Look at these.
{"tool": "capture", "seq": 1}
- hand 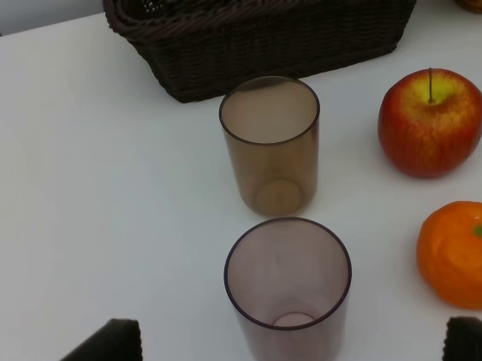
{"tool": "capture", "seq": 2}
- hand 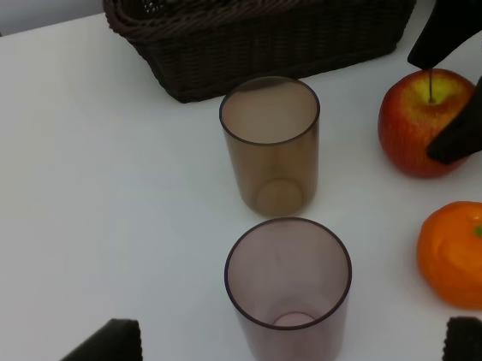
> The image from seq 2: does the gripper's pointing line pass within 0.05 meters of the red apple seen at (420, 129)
no
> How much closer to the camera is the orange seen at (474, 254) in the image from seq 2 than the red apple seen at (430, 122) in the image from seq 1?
0.074 meters
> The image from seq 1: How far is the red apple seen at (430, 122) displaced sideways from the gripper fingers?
0.116 meters right
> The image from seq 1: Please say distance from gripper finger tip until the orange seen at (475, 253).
0.262 meters
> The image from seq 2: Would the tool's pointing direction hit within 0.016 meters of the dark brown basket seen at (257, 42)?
no
